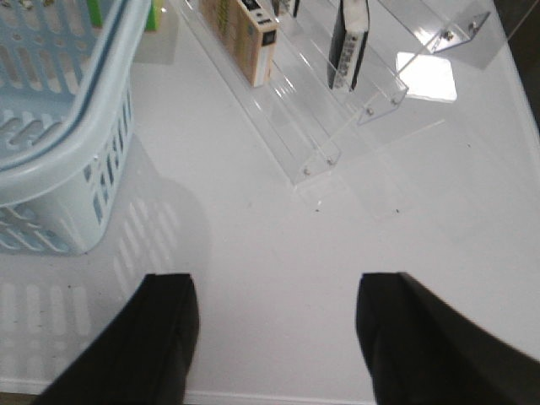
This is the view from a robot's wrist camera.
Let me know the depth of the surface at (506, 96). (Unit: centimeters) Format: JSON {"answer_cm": 55.4}
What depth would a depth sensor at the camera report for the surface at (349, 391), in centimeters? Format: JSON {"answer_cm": 35.1}
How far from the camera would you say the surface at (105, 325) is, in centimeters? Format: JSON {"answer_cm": 35.4}
